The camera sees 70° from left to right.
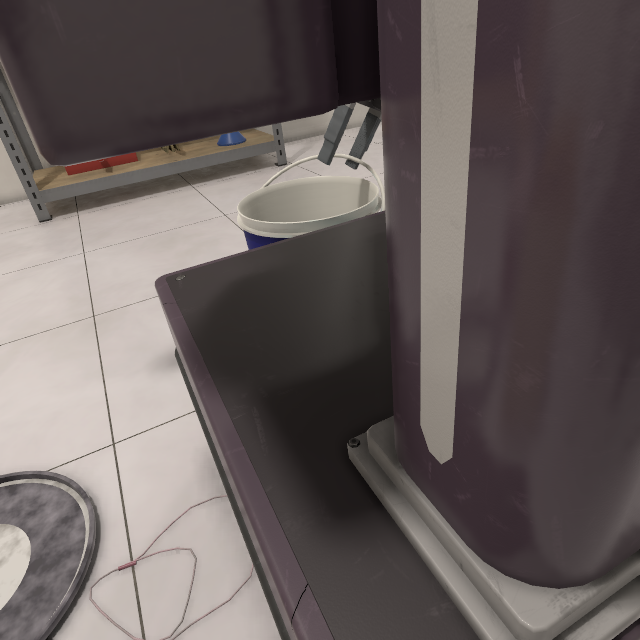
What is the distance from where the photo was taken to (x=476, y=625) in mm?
163

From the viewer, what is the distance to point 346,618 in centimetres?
17.5

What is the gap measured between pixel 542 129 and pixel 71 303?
106.4cm

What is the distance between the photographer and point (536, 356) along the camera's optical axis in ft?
0.370

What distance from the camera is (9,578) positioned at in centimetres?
46.2

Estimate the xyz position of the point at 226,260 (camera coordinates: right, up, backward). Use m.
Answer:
(-0.097, 0.062, -0.477)

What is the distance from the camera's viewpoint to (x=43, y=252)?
4.179ft

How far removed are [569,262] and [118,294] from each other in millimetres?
1023

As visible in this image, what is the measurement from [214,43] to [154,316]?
0.830m

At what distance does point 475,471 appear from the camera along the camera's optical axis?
0.151 metres

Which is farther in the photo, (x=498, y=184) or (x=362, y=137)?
(x=362, y=137)

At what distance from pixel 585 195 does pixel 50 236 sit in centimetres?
157.8

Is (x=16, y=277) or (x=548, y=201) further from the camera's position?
(x=16, y=277)

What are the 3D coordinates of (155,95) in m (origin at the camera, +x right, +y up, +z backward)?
(-0.043, 0.059, -0.119)

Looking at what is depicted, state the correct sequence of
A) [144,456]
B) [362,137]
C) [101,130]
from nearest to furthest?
[101,130] < [144,456] < [362,137]

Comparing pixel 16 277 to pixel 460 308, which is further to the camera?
pixel 16 277

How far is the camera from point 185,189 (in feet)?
5.465

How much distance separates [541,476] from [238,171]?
5.994 feet

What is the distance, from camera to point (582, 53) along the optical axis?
0.079 meters

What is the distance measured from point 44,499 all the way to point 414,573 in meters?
0.520

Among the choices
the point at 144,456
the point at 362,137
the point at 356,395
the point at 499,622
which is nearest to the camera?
the point at 499,622

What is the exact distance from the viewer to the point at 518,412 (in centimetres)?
12.5

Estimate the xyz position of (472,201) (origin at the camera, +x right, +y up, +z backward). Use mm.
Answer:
(37, 29, -111)
